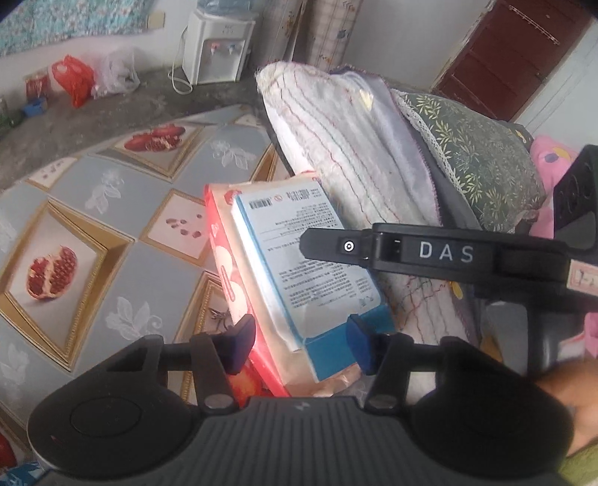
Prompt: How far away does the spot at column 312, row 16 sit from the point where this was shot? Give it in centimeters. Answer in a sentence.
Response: I'd estimate 111.7 centimetres.

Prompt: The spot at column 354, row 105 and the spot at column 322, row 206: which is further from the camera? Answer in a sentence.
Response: I'd go with the spot at column 354, row 105.

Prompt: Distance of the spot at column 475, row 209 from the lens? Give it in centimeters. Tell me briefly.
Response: 33.5 centimetres, roughly.

